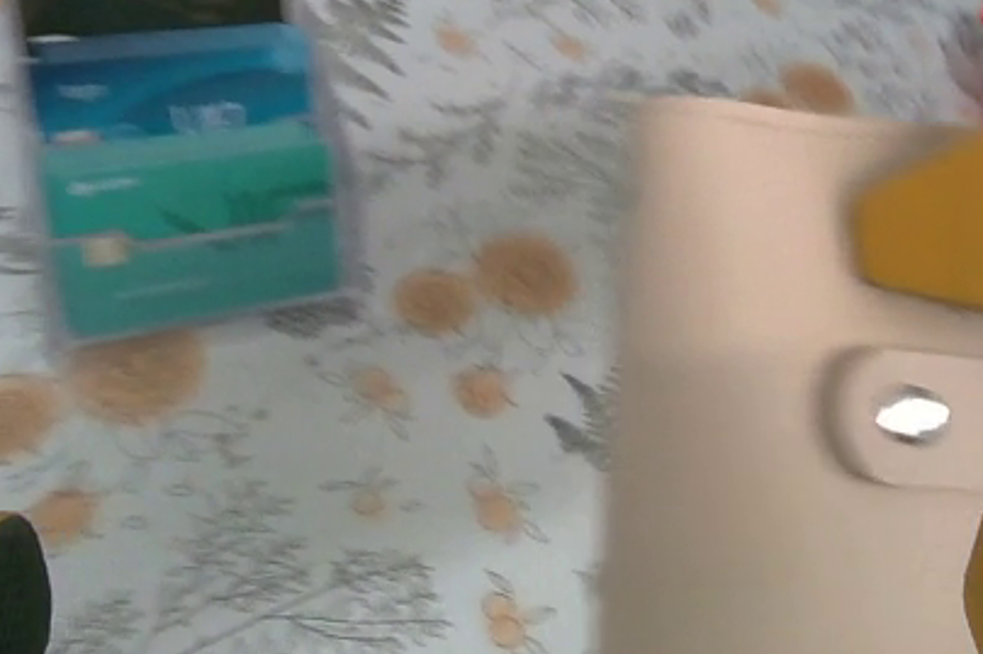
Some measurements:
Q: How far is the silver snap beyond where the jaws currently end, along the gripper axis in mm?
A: 57 millimetres
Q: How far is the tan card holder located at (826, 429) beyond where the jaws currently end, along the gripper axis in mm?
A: 58 millimetres
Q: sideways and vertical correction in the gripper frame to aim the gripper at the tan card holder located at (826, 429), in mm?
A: right 54 millimetres, down 31 millimetres
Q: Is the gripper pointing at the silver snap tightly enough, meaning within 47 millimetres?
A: nope
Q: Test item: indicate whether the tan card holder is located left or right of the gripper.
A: right
